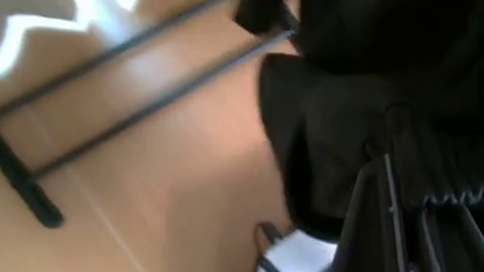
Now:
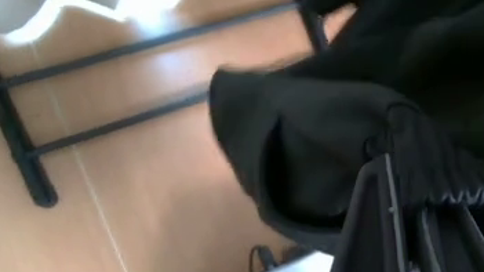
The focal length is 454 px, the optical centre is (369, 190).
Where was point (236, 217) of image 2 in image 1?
[237, 202]
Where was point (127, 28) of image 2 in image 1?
[92, 38]
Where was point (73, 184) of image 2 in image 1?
[74, 200]
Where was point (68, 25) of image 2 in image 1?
[34, 48]
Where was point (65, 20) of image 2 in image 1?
[30, 43]
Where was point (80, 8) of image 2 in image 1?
[42, 28]
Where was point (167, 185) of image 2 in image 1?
[164, 184]
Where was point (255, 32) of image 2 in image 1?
[218, 18]
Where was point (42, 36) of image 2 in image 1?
[12, 64]
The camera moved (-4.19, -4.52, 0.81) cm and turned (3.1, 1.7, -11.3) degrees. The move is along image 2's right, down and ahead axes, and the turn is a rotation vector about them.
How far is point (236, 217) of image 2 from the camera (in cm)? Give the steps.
Match in image 1: (237, 202)
Lens distortion: small
Without the rotation = (237, 202) rotated by (-3.1, -1.7, 11.3) degrees = (220, 199)
Parallax in y = 199 - 217 = -18 px
Pixels from centre = 199 - 190 = 9 px
Depth = (focal length * move down - pixels from centre * move ahead) / parallax = (454 * (-4.52) - 9 * 0.81) / (-18) = (-2052.08 - 7.29) / (-18) = -2059.37 / (-18) = 114.4 cm
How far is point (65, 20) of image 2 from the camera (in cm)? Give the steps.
Match in image 1: (30, 43)
Lens distortion: small
Without the rotation = (30, 43) rotated by (-3.1, -1.7, 11.3) degrees = (49, 2)
Parallax in y = 2 - 20 = -18 px
Pixels from centre = 2 - 190 = -188 px
Depth = (focal length * move down - pixels from centre * move ahead) / parallax = (454 * (-4.52) - (-188) * 0.81) / (-18) = (-2052.08 - (-152.28)) / (-18) = -1899.8 / (-18) = 105.5 cm
